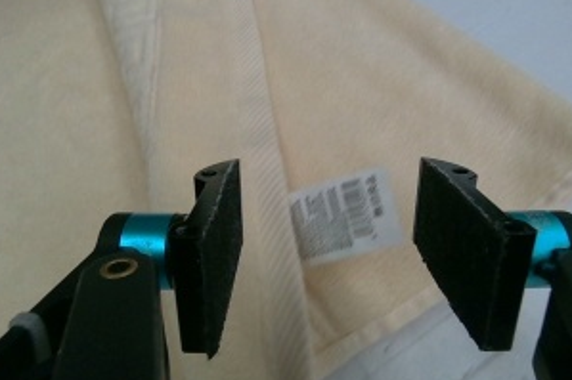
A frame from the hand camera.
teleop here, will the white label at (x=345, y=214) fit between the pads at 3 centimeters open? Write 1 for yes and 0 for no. 0
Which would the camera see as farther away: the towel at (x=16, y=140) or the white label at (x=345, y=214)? towel
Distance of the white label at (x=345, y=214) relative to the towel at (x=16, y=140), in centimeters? 17.8
